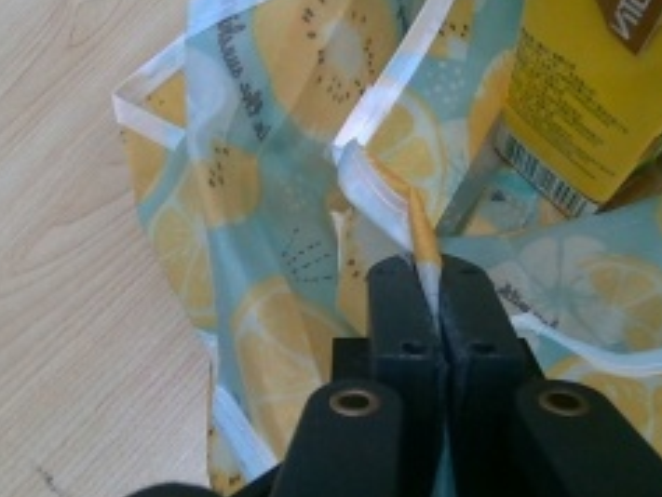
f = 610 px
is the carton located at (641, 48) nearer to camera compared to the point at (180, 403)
yep

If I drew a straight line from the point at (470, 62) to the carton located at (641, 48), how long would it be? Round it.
It's about 7 cm.

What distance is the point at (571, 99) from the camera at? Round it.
Maybe 14 cm.

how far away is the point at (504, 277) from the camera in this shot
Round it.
Depth: 18 cm.

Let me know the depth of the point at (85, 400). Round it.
The camera is 21 cm from the point at (85, 400).

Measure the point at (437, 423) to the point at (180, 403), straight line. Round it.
The distance is about 14 cm.

